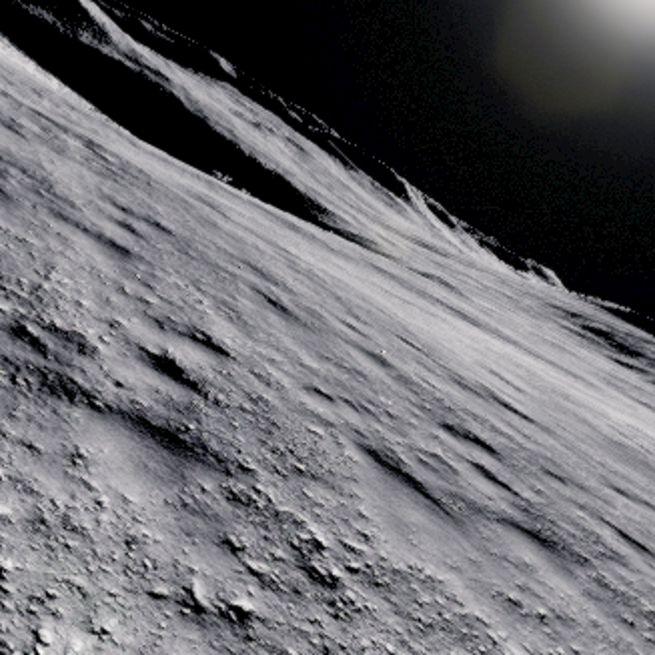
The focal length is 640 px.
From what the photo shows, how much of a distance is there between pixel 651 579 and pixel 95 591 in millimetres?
6596

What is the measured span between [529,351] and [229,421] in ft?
182

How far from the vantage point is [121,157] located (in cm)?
1552

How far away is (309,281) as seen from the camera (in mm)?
12895

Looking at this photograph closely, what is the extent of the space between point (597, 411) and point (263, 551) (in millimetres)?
18458

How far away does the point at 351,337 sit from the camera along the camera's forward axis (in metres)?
10.3

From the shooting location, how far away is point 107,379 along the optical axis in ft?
15.6

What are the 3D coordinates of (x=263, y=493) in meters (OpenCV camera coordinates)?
(-0.45, 1.17, 4.49)

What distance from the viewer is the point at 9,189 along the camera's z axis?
7581mm

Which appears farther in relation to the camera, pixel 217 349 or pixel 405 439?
pixel 405 439

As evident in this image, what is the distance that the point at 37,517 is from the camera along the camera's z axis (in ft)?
10.3

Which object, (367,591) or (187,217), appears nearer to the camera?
(367,591)

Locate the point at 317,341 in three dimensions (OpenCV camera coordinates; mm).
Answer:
(-145, 199, 8930)

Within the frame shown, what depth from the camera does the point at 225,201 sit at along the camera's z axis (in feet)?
151

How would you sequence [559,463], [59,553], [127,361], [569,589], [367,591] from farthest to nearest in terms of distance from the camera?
[559,463]
[569,589]
[127,361]
[367,591]
[59,553]

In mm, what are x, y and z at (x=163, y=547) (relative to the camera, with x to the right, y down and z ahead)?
(-887, 1188, 3445)

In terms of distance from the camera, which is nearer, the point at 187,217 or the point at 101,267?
the point at 101,267

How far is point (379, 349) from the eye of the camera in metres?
10.6

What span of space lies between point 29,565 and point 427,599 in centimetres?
266

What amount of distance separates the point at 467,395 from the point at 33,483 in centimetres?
860

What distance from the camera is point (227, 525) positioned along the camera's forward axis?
155 inches

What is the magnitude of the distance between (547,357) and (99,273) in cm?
6002

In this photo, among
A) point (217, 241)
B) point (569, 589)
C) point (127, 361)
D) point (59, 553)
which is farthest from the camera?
point (217, 241)
